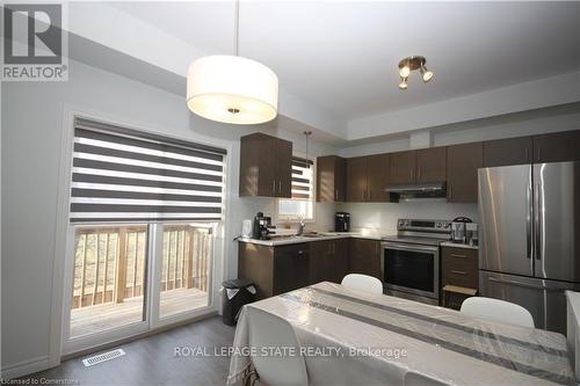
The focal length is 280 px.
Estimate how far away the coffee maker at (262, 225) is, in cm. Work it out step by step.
Opposite edges: (261, 211), (261, 239)
Real size ≈ 34.1 cm
Apparent size = 239 − 211 = 28 px
Distance = focal length × real size / apparent size = 280 × 34.1 / 28 = 341.0 cm
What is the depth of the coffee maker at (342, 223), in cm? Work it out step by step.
Opposite edges: (342, 211), (342, 232)
Real size ≈ 36.1 cm
Apparent size = 232 − 211 = 21 px
Distance = focal length × real size / apparent size = 280 × 36.1 / 21 = 481.3 cm
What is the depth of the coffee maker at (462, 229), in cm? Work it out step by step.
Opposite edges: (462, 216), (462, 242)
Real size ≈ 33.4 cm
Apparent size = 242 − 216 = 26 px
Distance = focal length × real size / apparent size = 280 × 33.4 / 26 = 359.7 cm
